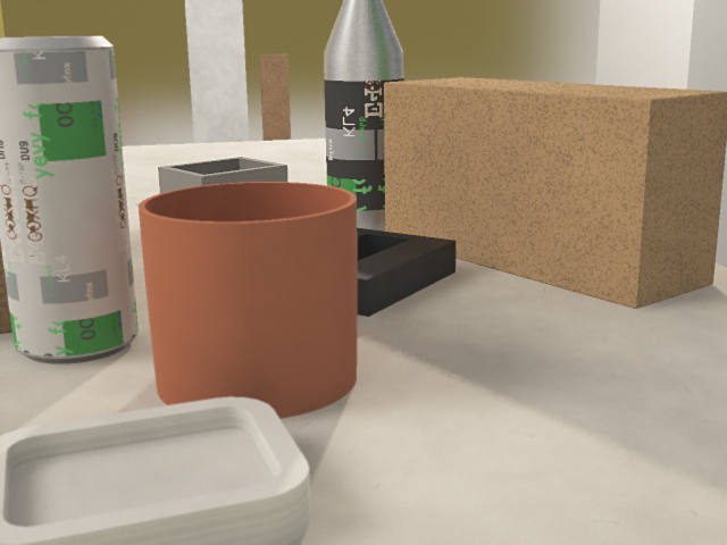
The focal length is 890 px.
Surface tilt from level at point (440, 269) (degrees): 90°
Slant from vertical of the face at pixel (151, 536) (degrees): 0°
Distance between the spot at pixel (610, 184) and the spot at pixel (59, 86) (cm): 25.7 centimetres
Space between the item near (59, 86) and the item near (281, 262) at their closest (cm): 2.8 centimetres
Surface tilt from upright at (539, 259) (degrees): 0°
